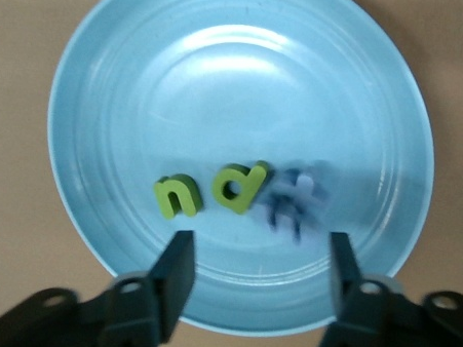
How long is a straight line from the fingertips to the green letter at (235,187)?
Around 6.4 cm, I'd say.

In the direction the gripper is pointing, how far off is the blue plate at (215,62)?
I'd say 5.3 cm.

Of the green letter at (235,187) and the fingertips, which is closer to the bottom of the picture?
The fingertips are closer to the bottom edge than the green letter at (235,187).

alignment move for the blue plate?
You'd go 2.7 cm left and 8.6 cm up.

